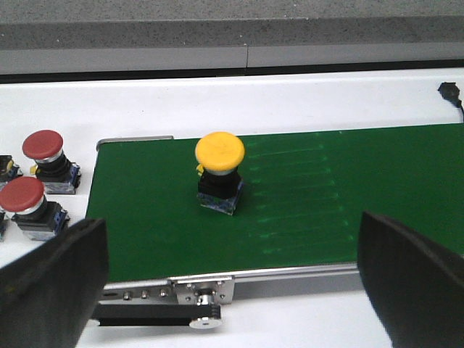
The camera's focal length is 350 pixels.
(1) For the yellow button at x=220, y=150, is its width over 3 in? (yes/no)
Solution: no
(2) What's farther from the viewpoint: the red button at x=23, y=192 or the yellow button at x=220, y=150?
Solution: the red button
